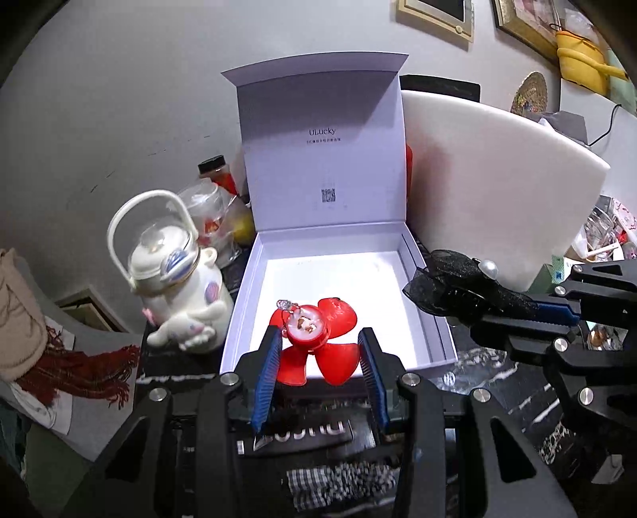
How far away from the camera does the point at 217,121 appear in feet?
1.346

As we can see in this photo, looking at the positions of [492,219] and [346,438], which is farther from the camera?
[492,219]

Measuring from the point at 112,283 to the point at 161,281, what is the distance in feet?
2.148

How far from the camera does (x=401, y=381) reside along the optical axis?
0.250ft

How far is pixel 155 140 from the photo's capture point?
0.391 metres

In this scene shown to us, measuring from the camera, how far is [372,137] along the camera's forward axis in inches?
11.27

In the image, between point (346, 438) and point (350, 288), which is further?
point (350, 288)

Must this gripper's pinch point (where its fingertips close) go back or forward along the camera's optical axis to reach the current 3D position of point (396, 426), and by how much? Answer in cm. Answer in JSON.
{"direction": "back", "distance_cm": 6.7}

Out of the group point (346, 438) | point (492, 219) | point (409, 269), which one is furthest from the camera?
point (409, 269)

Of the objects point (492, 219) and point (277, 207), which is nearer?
point (492, 219)

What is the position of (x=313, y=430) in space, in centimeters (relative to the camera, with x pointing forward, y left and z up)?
(18.6, 0.4, -14.6)

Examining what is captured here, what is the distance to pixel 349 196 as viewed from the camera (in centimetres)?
32.8

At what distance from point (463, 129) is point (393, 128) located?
96 mm

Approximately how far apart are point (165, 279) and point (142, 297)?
52 mm

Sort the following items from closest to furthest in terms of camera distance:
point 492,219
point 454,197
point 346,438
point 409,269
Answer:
point 346,438
point 492,219
point 454,197
point 409,269

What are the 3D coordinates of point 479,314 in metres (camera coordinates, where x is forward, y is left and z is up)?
(0.098, -0.078, -0.022)

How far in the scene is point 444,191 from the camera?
29.7 centimetres

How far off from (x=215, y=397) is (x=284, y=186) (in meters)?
0.303

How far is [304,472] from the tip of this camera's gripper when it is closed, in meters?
0.154

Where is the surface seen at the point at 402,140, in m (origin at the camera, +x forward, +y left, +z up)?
(0.285, -0.115, 0.175)

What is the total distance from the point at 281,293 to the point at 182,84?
1.541 feet

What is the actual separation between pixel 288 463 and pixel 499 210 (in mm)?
377

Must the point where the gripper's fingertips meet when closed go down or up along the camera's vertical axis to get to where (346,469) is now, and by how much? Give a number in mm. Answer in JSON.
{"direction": "down", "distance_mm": 149}

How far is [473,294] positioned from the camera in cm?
9.6

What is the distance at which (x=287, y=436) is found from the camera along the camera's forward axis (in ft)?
0.601

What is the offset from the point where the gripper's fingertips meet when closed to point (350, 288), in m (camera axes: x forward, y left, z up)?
(0.204, -0.046, 0.009)

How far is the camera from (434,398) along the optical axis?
0.065 m
